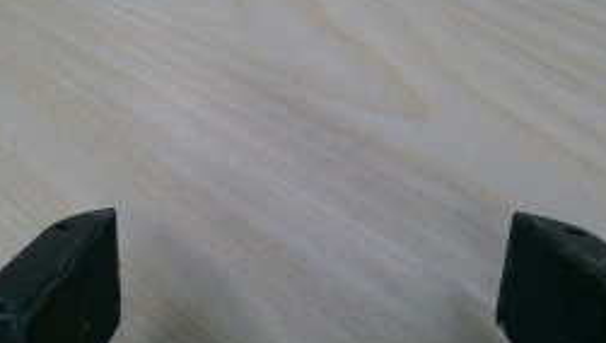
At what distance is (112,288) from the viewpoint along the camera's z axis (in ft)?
0.280

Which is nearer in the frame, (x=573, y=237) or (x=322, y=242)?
(x=573, y=237)

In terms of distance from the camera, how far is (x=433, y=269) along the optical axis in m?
0.115

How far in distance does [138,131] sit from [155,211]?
2.4 centimetres

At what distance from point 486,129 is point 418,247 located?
3.8cm

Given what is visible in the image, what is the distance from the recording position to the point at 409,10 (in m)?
0.156

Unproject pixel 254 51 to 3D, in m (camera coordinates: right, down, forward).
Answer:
(-0.014, -0.033, 0.147)

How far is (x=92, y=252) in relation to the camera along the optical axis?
7.7cm

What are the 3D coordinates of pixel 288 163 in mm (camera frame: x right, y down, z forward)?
(-4, -2, 129)

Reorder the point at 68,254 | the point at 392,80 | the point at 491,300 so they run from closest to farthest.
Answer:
the point at 68,254 < the point at 491,300 < the point at 392,80

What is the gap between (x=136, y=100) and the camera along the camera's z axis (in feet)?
0.451

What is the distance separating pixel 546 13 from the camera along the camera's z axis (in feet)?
0.514

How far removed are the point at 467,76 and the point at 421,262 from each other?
55mm

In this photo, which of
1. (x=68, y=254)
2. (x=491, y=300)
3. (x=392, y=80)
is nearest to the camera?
(x=68, y=254)

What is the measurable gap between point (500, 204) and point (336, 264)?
0.041m

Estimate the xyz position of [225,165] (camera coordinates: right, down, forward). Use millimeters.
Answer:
(-19, -1, 128)

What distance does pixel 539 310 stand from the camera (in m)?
0.082

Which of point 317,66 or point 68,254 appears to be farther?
point 317,66

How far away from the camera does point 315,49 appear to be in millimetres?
148

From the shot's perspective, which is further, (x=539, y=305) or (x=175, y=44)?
(x=175, y=44)

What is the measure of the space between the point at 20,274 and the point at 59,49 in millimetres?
100

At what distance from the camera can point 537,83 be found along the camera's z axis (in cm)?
14.3

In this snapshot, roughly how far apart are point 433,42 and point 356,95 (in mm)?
29
